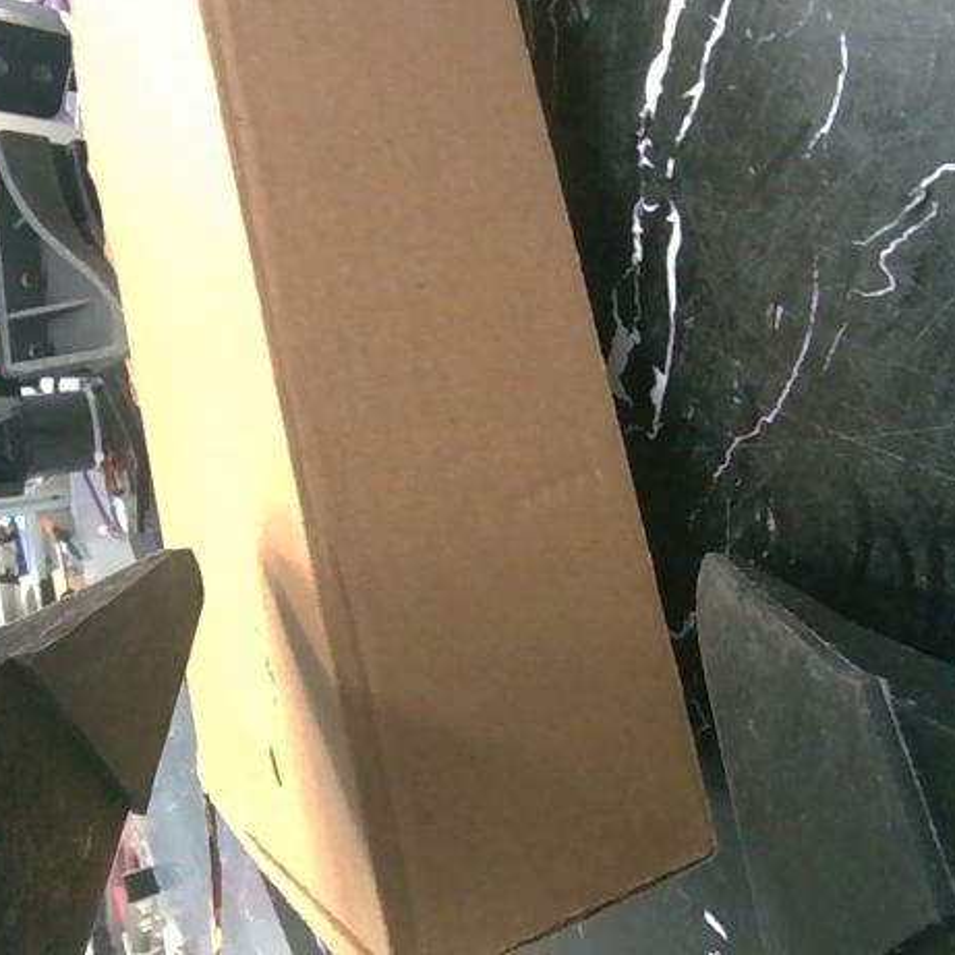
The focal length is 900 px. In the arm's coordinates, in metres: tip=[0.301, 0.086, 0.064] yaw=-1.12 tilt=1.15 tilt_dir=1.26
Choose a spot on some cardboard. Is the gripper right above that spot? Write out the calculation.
Cardboard: pixel (452, 773)
Going straight down, the gripper lands at: (441, 573)
Offset right in the picture ≈ 0.023 m
Offset up in the picture ≈ -0.021 m
Picture right, in the arm's axes = (cos(yaw), sin(yaw)) = (cos(-1.12), sin(-1.12)) = (0.436, -0.900)
Picture up, in the arm's axes = (-sin(yaw), cos(yaw)) = (0.900, 0.436)
Move = offset right × picture right + offset up × picture up = 0.023 × (0.436, -0.900) + (-0.021) × (0.900, 0.436) = (-0.009, -0.030) m
Goal = tip + move = (0.301, 0.086) + (-0.009, -0.030) = (0.292, 0.056) m
Length of the move = √((-0.009)² + (-0.030)²) = 0.031 m
Lined up (within 0.02 m)? 0.031 ≥ 0.02, so no
